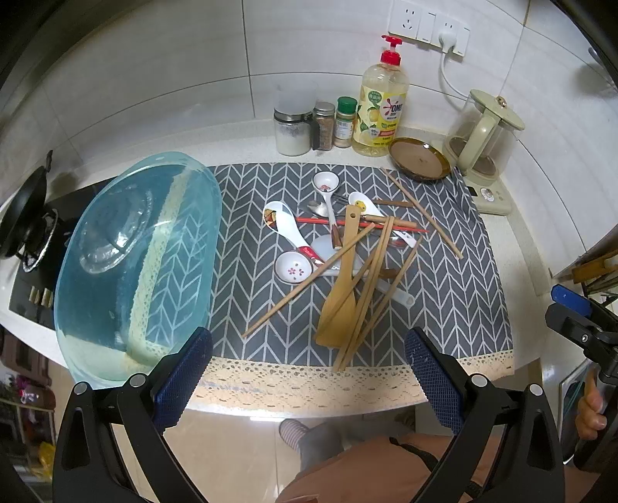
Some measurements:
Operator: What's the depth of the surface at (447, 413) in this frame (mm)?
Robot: 63 mm
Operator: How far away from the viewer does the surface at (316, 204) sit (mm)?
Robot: 389 mm
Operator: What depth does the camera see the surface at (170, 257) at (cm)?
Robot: 33.7 cm
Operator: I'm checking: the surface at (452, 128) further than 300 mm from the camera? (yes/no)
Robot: yes
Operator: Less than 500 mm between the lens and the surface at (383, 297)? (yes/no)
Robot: yes
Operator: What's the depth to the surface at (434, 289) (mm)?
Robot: 327 mm
